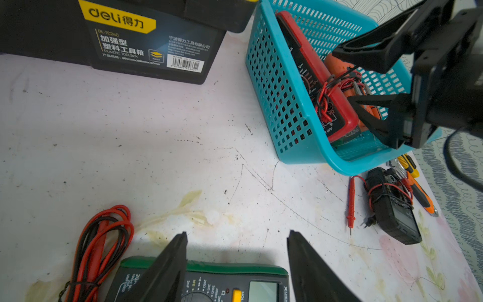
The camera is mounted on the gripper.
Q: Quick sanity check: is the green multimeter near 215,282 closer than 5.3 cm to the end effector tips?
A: no
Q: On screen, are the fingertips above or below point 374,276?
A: above
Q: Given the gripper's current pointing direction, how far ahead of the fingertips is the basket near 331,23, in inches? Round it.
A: around 12 in
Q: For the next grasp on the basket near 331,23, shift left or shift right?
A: right
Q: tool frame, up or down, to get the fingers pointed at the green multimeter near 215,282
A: down
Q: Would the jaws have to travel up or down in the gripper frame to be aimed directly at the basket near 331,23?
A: up
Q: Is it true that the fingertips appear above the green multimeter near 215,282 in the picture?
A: yes
